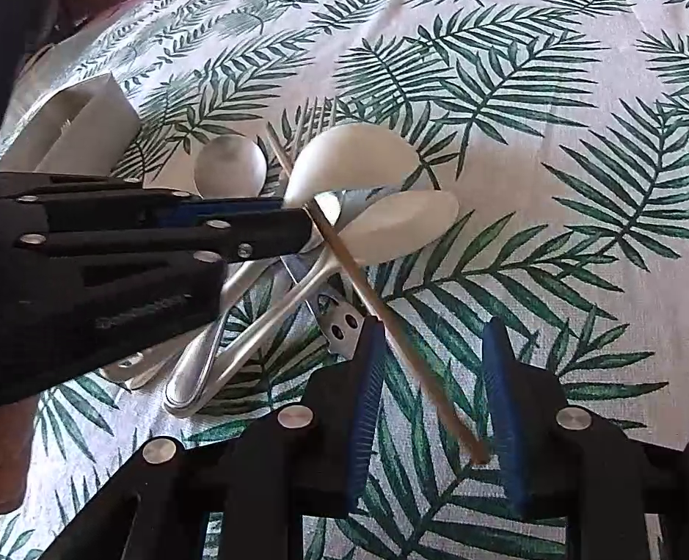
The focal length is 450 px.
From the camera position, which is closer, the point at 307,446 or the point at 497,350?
the point at 307,446

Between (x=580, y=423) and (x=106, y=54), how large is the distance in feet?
2.39

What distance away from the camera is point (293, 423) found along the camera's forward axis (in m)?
0.08

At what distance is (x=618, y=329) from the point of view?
13.7 centimetres

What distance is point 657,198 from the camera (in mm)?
156

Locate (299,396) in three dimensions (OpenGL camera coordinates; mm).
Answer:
(-18, -44, -168)

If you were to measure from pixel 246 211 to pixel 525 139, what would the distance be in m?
0.14

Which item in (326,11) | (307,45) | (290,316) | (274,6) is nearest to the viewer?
(290,316)

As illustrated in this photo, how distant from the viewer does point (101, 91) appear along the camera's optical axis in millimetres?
293

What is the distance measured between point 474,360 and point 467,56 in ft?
0.65

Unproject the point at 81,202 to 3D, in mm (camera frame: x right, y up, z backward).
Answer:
(-98, 24, -144)

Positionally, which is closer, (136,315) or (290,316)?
(136,315)

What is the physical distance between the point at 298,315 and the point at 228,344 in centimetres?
3.2

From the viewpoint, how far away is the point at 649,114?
0.18 m

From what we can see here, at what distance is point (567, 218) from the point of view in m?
0.17

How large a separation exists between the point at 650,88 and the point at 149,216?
257mm

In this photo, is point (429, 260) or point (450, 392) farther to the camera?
point (429, 260)

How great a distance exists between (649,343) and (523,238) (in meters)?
0.07

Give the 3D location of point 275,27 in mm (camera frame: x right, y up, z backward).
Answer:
(-74, 229, -372)

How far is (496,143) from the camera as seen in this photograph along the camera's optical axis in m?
0.20

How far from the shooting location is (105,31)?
666mm

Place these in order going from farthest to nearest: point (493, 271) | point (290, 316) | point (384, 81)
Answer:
point (384, 81)
point (290, 316)
point (493, 271)

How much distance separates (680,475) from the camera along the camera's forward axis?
0.186ft
